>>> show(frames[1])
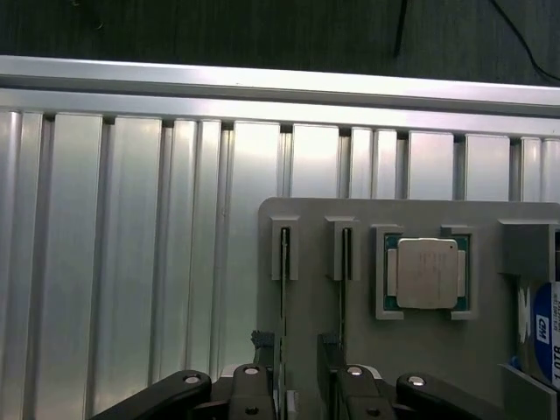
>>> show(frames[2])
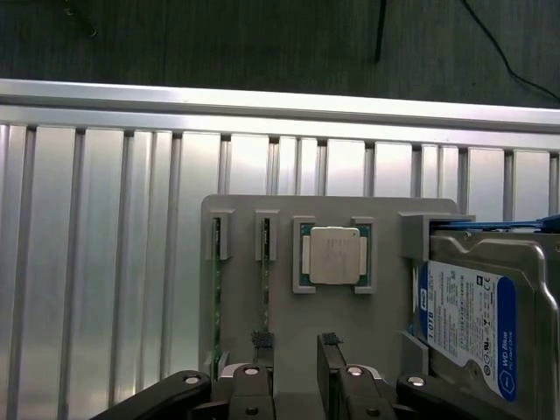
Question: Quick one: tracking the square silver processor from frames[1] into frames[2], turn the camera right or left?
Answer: Left.

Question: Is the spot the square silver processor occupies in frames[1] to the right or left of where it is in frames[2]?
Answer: Right.

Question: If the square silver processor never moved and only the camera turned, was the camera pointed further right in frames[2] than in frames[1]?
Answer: Yes.

